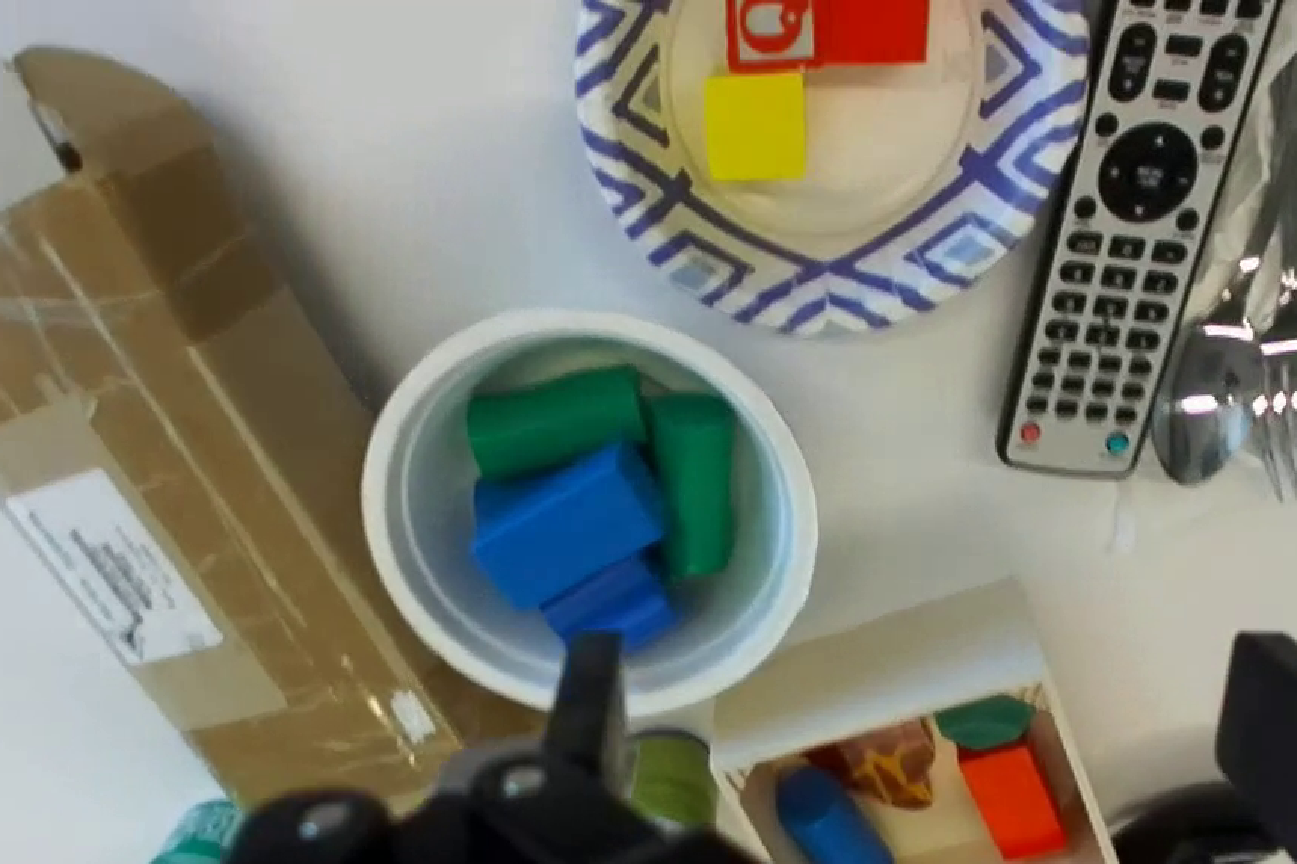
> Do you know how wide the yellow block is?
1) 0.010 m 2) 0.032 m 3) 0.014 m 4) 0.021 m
2)
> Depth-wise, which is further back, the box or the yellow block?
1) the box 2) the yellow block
1)
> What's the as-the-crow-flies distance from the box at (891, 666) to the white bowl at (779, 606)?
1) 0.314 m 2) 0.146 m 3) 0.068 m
3)
